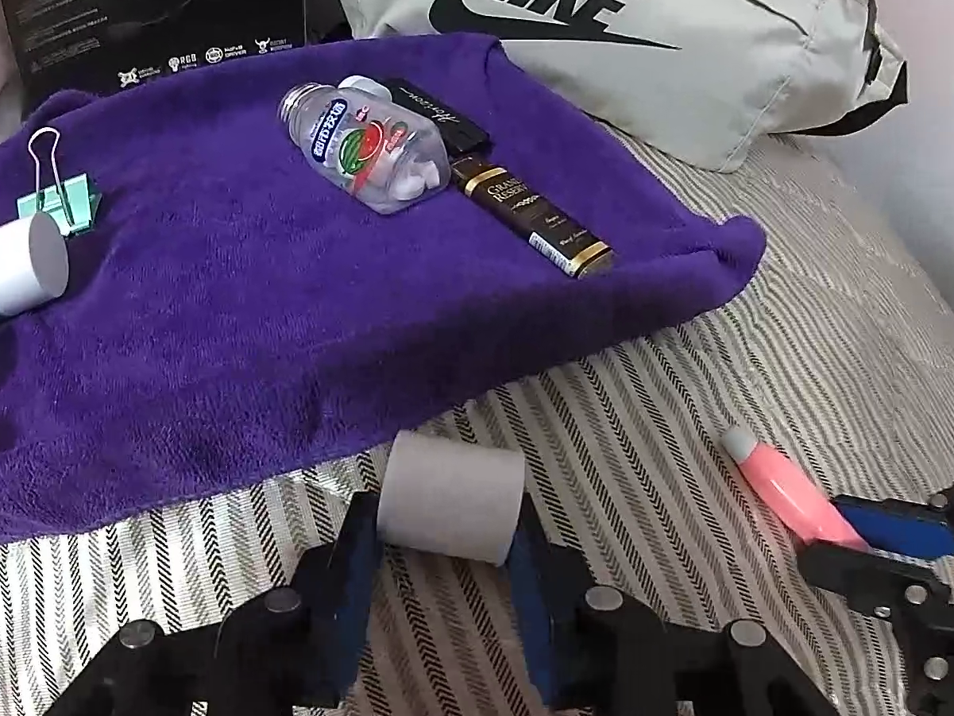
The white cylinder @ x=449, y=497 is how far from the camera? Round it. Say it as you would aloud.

eleven centimetres

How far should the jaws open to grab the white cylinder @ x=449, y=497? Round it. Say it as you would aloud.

three centimetres

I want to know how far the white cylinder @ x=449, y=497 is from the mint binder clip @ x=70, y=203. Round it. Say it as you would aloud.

twenty-one centimetres

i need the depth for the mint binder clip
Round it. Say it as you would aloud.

sixteen centimetres

